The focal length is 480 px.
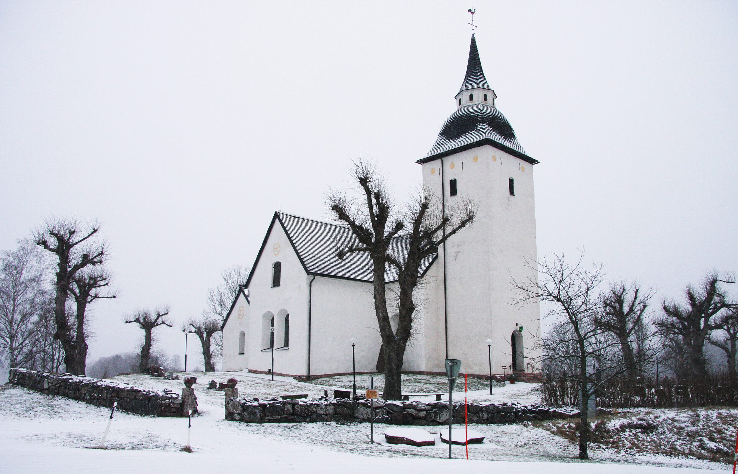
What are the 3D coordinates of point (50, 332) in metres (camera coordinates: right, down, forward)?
(-24.68, 7.40, 37.41)

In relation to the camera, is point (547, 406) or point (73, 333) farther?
point (73, 333)

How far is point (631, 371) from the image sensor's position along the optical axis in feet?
42.9

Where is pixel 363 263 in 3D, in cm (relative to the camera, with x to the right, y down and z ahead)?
(-33, 159, 2877)

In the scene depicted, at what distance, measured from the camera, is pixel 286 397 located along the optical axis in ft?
46.4

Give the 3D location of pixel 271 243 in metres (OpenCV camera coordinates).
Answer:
(-5.64, 0.38, 27.89)

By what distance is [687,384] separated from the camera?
1612cm

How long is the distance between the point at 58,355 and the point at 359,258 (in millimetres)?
28315

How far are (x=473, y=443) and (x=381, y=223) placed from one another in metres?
8.79

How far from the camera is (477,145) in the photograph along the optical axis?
26.5 m

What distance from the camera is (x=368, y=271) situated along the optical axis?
28219 mm

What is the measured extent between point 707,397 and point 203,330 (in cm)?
3766

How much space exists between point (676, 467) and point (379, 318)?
9533 mm

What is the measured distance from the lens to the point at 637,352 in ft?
50.4

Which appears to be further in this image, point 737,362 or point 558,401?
point 737,362

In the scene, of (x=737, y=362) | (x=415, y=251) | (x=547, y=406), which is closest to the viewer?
(x=547, y=406)

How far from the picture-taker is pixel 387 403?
45.2ft

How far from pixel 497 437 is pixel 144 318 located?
94.9 feet

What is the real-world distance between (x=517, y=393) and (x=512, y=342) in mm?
7258

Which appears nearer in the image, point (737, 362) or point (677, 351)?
point (677, 351)

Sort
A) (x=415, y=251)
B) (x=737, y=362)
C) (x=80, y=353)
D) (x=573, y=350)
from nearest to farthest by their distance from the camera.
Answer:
(x=573, y=350) < (x=415, y=251) < (x=80, y=353) < (x=737, y=362)

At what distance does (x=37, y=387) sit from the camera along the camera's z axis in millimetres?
17938

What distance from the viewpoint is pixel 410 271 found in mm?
18094
